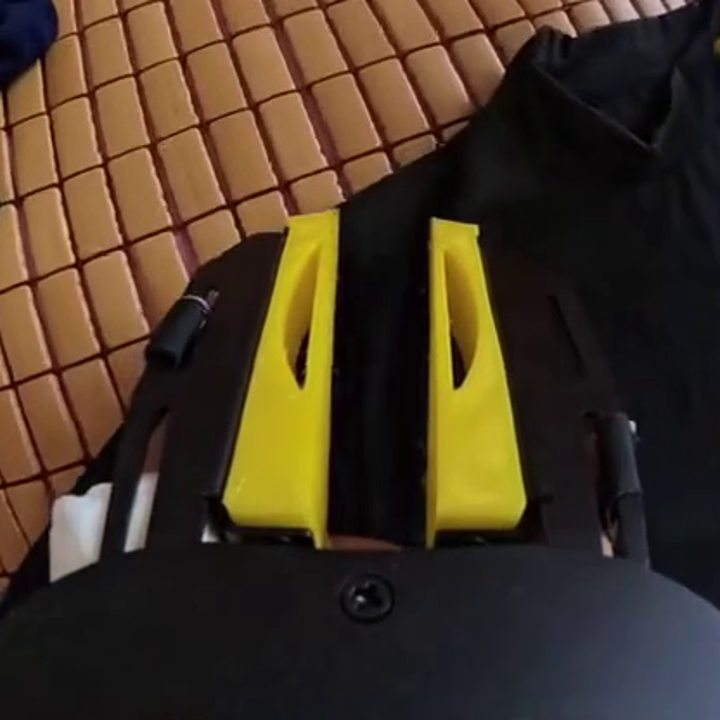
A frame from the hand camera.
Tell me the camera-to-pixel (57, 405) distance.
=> 19.2 centimetres
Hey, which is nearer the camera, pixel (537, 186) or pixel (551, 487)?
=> pixel (551, 487)
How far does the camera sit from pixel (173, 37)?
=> 18.6 centimetres
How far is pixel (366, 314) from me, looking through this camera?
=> 18.7 centimetres
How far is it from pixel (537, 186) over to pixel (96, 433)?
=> 21.4 centimetres
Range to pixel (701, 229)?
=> 19.9 centimetres
